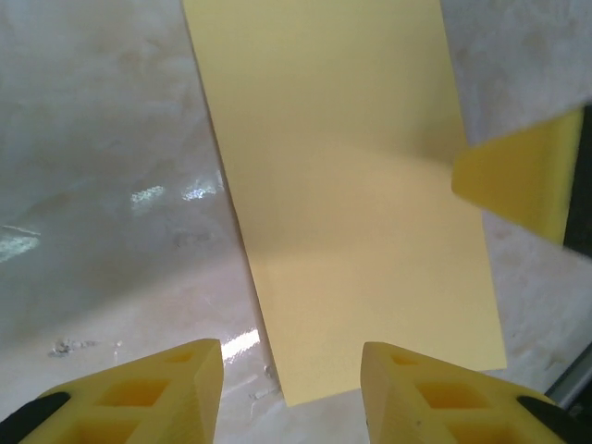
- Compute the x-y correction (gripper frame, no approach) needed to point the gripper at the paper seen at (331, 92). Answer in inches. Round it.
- right 1 inch, up 2 inches
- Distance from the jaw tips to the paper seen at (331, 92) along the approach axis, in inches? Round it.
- 4 inches
